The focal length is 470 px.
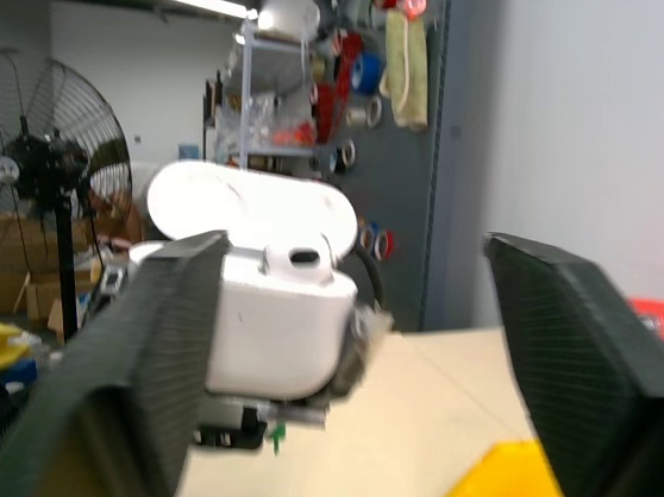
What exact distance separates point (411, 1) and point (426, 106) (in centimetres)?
22.9

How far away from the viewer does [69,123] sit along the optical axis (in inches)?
42.58

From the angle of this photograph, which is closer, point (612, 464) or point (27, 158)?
point (612, 464)

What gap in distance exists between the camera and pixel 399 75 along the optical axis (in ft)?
3.38

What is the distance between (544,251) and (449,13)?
3.472 ft

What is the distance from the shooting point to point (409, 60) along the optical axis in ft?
3.33

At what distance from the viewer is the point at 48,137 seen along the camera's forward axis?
1.05 m

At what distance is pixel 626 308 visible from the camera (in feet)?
0.22

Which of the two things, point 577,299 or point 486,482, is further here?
point 486,482

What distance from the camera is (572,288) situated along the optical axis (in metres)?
0.07

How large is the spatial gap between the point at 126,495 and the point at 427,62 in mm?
1101

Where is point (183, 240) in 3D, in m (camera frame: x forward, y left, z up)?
(0.093, 0.029, 0.002)

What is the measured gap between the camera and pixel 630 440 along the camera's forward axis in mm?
63

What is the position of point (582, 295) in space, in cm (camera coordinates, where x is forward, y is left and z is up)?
(6.8, -3.6, -0.7)

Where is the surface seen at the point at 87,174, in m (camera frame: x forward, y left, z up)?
(1.123, 0.596, 0.181)

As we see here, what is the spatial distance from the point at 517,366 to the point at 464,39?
108.8 centimetres

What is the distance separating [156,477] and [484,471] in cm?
32.2

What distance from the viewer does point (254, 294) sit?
0.12 m

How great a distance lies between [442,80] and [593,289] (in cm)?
103.7

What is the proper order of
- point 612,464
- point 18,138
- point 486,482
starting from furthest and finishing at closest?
point 18,138
point 486,482
point 612,464

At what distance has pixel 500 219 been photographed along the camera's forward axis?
107.3 cm

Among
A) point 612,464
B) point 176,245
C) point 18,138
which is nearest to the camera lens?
point 612,464
